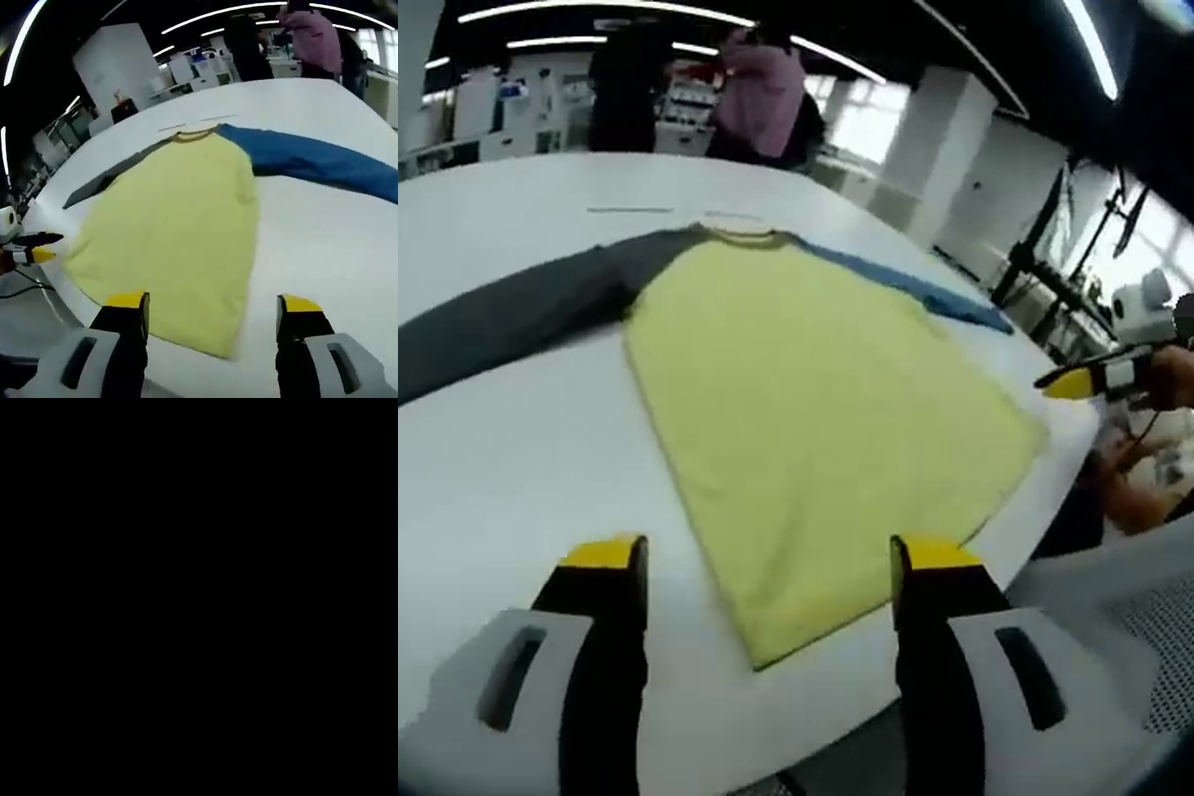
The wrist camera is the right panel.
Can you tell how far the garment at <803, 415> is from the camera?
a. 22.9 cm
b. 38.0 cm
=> a. 22.9 cm
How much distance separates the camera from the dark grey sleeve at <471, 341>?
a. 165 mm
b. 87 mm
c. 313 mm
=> a. 165 mm
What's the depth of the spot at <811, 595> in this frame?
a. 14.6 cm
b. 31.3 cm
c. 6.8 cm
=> a. 14.6 cm
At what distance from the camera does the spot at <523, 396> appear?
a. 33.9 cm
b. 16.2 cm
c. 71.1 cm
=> b. 16.2 cm
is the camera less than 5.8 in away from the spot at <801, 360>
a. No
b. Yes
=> a. No
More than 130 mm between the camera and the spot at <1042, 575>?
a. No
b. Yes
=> b. Yes
